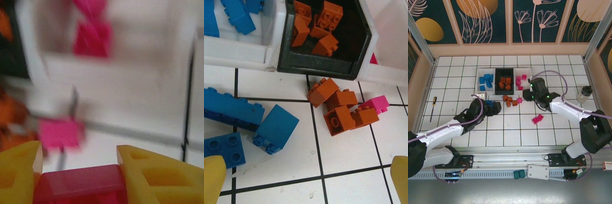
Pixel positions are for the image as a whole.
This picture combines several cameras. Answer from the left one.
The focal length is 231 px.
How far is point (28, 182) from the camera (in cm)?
6.2
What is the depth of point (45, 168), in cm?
6.9
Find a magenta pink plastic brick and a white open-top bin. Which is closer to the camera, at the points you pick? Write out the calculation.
Magenta pink plastic brick: pixel (79, 189), depth ≈ 6.5 cm
White open-top bin: pixel (122, 80), depth ≈ 17.6 cm
Depths: 6.5 < 17.6
Closer: magenta pink plastic brick
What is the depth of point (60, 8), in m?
0.216
